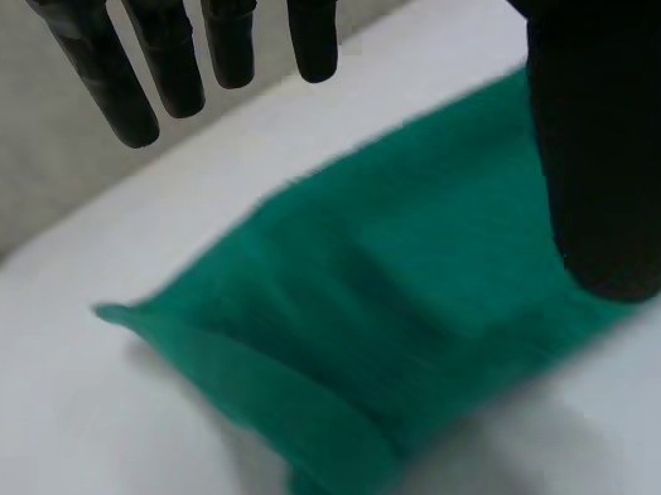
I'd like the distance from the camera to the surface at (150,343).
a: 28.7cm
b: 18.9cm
a

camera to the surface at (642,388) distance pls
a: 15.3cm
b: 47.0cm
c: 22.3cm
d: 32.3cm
a

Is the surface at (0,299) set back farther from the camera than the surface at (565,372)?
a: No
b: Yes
b

